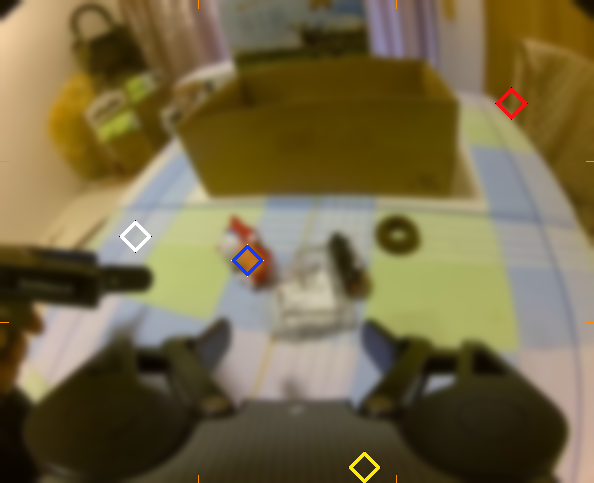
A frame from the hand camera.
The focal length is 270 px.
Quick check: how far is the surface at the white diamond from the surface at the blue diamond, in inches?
9.8 in
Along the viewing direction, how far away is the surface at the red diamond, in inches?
17.9 in
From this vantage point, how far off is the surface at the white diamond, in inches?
15.4 in
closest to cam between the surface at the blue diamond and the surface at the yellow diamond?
The surface at the yellow diamond
